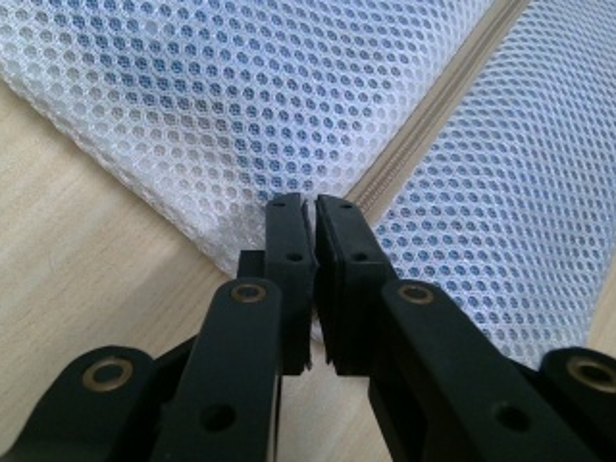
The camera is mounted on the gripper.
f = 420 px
(1) Figure out whether point (524, 137) or point (16, 25) is nearer the camera. Reply in plain English.
Solution: It's point (16, 25).
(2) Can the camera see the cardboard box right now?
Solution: No.
(3) What distance is point (214, 179) from the camera at, in centimetres? Reply in plain English.
Solution: About 10.6cm.
(4) Is it the zipper @ (437, 95) or point (260, 299) that's closer to the camera? Reply in plain English.
Solution: Point (260, 299) is the nearer one.
